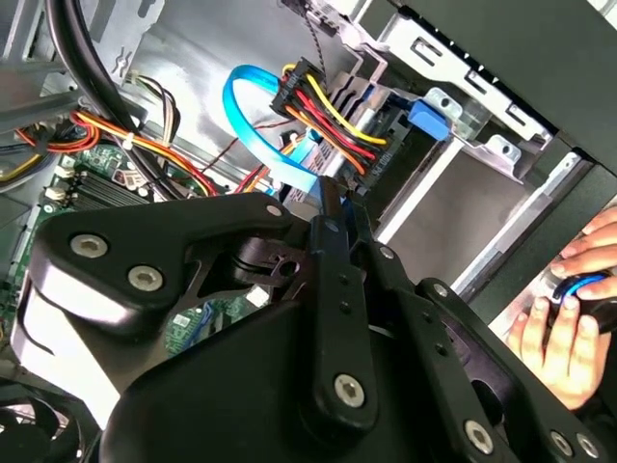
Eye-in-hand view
[request] From where the camera sits, does point x=247, y=270 lie nearer than point x=124, y=72?
[reply] Yes.
[request] i need the depth for point x=263, y=92
Report lengths in cm.
[reply] 29.5cm.
[request] Say the depth of point x=257, y=51. Report lengths in cm.
[reply] 28.4cm.
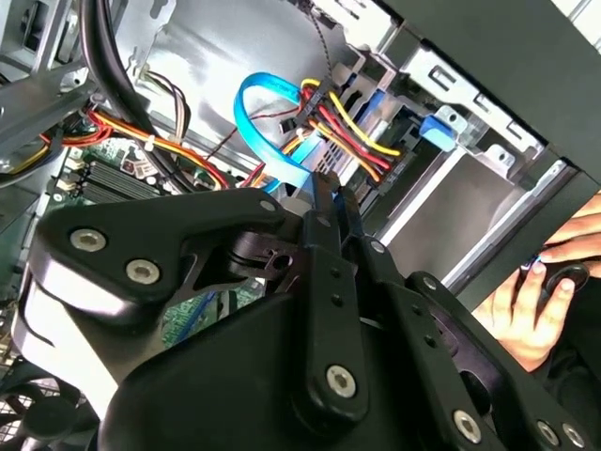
[request] i need the depth for point x=456, y=381
Report lengths in cm.
[reply] 7.5cm.
[request] Say the depth of point x=286, y=46. Report lengths in cm.
[reply] 28.8cm.
